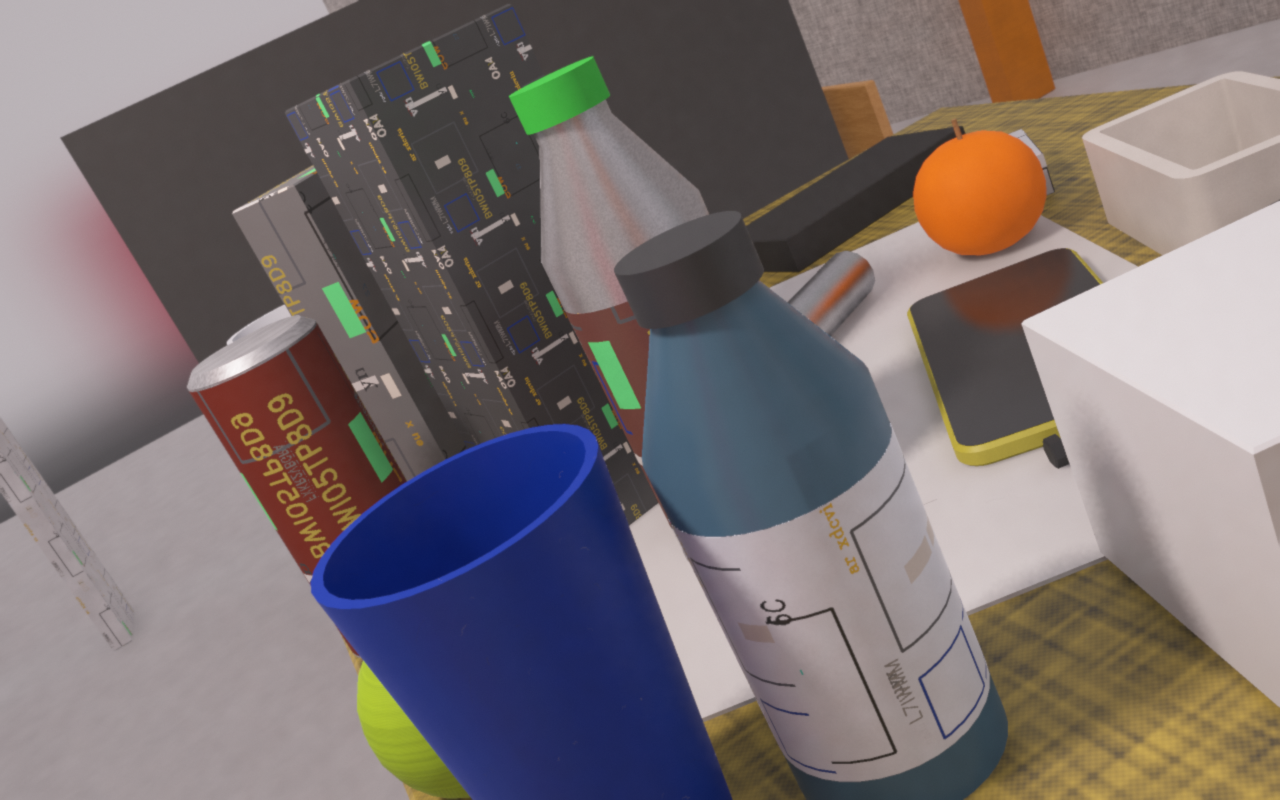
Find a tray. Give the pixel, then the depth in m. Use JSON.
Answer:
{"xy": [1191, 140], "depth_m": 0.541}

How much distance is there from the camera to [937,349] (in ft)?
1.589

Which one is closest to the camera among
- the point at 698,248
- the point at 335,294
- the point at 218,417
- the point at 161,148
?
the point at 698,248

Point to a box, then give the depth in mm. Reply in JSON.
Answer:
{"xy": [843, 201], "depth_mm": 703}

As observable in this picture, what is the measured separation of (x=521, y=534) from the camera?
0.234 metres

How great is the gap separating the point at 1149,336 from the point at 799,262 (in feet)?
1.394

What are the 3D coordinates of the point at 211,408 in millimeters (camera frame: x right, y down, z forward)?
(-157, 3, 429)

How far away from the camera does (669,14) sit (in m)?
1.002

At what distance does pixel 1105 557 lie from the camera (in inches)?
13.03

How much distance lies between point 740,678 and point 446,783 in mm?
91

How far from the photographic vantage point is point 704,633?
1.258ft

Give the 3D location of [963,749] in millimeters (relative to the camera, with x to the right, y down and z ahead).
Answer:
(75, 81, 273)

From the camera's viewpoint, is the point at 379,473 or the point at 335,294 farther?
the point at 335,294

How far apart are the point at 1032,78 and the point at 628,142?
11.425 feet

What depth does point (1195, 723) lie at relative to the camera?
26.6 cm

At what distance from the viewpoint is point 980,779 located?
276 millimetres

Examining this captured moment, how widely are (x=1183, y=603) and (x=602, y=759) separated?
0.147m

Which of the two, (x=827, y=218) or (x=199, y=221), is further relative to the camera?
(x=199, y=221)

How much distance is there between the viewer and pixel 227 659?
236.5cm
